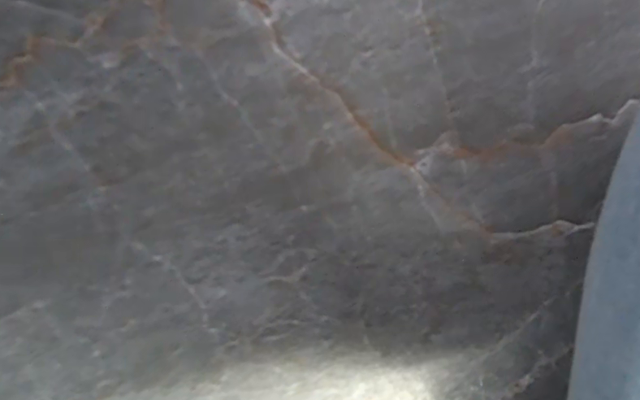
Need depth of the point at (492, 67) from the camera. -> 10.3 centimetres
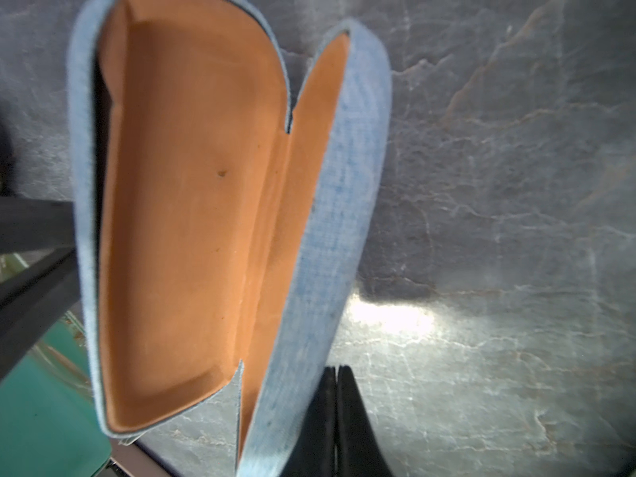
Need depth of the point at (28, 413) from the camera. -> 17.1 centimetres
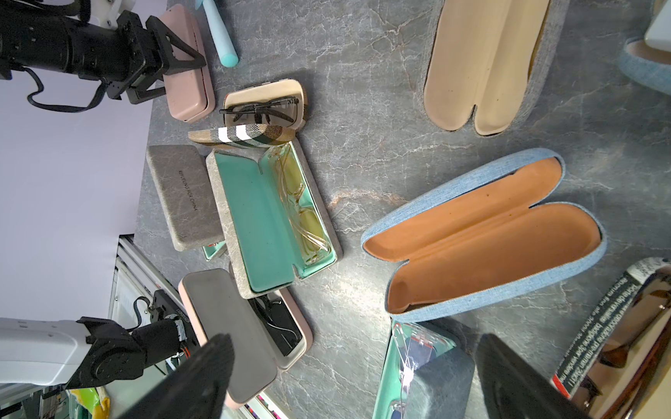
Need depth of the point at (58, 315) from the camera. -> 64.4 centimetres
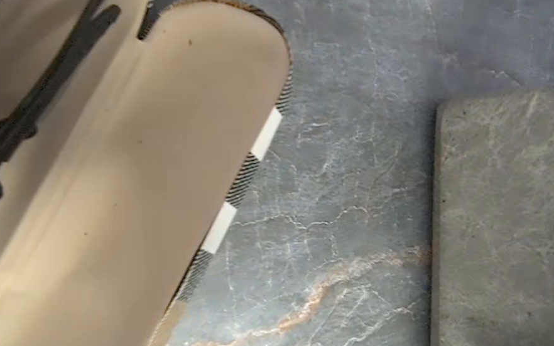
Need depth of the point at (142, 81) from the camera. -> 16.3 centimetres
